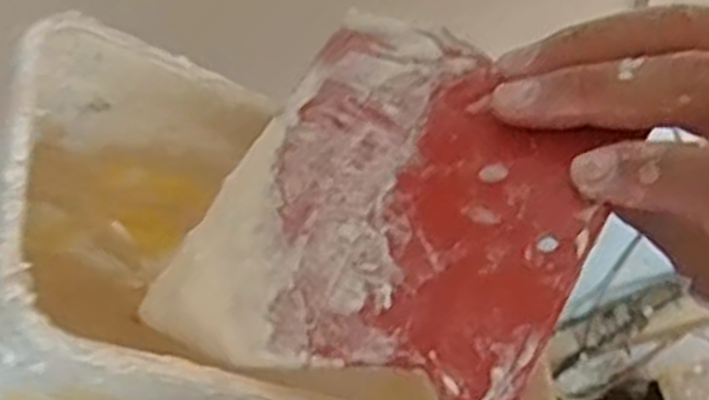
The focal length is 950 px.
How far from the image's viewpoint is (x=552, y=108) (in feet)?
0.839

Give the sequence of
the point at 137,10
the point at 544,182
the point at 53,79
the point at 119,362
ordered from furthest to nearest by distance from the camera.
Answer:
the point at 137,10 > the point at 53,79 > the point at 544,182 > the point at 119,362

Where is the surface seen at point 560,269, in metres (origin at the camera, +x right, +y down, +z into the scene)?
(0.052, 0.018, 0.240)

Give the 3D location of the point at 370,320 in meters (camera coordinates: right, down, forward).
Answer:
(0.004, 0.031, 0.245)

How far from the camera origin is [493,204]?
255mm

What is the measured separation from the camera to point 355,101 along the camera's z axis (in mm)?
289

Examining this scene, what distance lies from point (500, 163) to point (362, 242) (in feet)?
0.144

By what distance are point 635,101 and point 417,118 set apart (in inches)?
2.47

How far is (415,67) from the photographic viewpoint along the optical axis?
291 mm

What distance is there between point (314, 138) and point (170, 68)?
52 mm

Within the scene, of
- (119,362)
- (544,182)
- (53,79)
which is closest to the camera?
(119,362)

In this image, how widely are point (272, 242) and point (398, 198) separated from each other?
0.037 m

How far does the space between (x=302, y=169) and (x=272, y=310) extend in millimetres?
47

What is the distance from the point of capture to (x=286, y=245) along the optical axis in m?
0.265

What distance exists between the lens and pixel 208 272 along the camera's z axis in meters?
0.264

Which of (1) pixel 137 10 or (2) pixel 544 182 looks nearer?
(2) pixel 544 182

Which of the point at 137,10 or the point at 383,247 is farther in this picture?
the point at 137,10

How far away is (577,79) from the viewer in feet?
0.832

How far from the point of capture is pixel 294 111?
295mm

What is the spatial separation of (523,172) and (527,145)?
0.033 ft

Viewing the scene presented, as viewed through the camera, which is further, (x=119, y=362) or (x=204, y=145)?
(x=204, y=145)

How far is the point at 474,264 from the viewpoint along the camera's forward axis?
0.808 feet

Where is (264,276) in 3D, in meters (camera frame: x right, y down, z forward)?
(-0.025, 0.021, 0.260)
